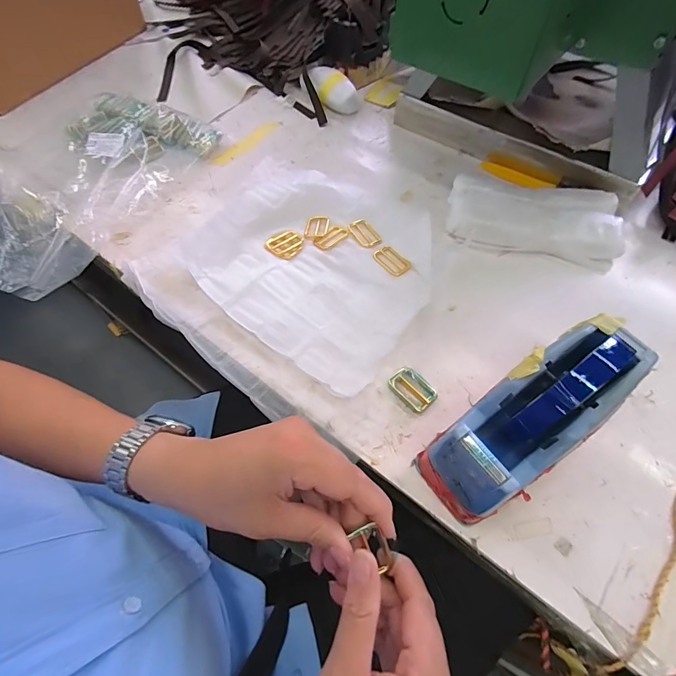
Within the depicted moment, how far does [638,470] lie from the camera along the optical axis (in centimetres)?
36.0

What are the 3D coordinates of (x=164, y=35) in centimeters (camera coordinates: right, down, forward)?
(-35.2, -61.6, 79.0)

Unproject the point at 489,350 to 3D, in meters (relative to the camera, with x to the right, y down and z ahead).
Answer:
(0.175, 0.014, 0.447)

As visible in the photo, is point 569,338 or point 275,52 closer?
point 569,338

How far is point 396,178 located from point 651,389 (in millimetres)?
415

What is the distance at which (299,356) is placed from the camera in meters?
0.41

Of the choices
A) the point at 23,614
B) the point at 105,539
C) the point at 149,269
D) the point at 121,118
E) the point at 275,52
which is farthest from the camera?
the point at 275,52

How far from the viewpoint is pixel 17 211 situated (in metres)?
0.53

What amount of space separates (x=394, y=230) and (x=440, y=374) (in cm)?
20.3

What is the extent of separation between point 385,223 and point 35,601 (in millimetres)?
485

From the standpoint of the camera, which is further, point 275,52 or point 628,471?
point 275,52

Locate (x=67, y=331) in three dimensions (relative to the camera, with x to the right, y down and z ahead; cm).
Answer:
(-94.7, -2.4, 136.0)

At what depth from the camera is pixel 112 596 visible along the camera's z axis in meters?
0.24

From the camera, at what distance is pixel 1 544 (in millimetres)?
200

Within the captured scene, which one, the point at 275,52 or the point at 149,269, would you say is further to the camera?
the point at 275,52

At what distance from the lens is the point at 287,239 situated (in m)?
0.50

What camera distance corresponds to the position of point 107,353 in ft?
4.50

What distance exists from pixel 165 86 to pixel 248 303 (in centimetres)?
54.5

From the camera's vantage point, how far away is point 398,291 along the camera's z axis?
45.8cm

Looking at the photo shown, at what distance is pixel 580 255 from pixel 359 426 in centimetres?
35.2

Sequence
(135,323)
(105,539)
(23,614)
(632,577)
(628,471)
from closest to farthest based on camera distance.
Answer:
1. (23,614)
2. (105,539)
3. (632,577)
4. (628,471)
5. (135,323)

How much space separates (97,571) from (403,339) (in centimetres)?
31.7

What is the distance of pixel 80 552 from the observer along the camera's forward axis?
0.24 metres
